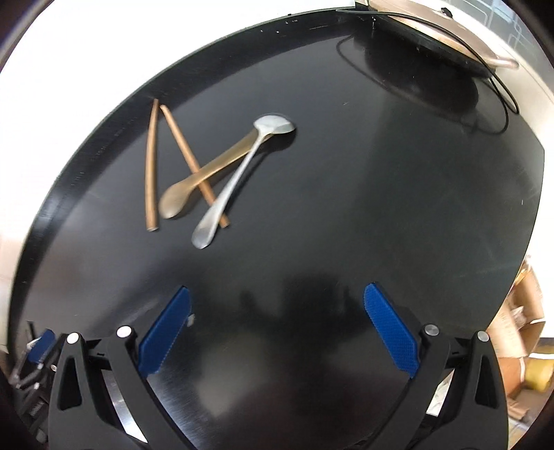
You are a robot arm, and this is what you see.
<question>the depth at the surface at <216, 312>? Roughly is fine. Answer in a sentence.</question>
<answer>It's 15 cm away.</answer>
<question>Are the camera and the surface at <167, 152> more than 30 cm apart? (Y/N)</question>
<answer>N</answer>
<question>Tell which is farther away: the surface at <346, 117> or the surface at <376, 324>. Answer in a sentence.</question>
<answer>The surface at <346, 117> is deeper.</answer>
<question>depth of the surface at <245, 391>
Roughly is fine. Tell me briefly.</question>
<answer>Roughly 13 cm from the viewpoint.</answer>
